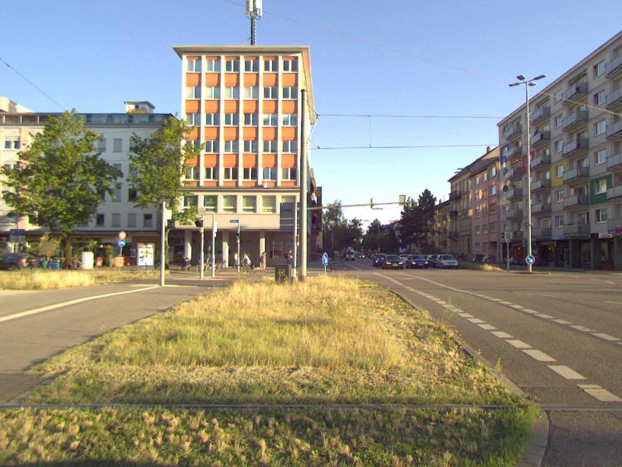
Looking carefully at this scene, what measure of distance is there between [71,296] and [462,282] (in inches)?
539

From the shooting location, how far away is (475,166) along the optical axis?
79.1 metres

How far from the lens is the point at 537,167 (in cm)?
5394

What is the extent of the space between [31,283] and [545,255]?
5563cm

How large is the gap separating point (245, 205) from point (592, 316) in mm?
39507

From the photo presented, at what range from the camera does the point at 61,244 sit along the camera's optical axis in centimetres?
4382

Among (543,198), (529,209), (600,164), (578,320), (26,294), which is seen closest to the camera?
(578,320)

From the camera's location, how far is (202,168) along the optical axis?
46.0 metres

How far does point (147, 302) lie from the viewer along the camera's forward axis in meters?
10.5

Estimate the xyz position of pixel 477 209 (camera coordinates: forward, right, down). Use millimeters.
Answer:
(75050, 29378, -4078)

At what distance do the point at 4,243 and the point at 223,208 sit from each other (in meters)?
22.3

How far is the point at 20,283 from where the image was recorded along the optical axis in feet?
49.6

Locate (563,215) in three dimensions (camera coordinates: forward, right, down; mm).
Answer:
(47470, 28336, -1912)

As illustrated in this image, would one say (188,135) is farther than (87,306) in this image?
Yes

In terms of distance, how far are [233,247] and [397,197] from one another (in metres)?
22.7

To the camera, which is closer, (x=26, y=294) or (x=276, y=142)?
(x=26, y=294)

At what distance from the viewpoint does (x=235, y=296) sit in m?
10.8

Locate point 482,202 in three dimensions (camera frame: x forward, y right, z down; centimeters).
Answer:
(7220, 2928, -511)

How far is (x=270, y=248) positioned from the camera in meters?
52.0

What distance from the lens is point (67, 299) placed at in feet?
35.6

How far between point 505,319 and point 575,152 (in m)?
46.0

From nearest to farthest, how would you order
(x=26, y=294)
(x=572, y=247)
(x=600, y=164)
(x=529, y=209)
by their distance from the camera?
(x=26, y=294), (x=600, y=164), (x=572, y=247), (x=529, y=209)

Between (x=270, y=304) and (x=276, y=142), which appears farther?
(x=276, y=142)
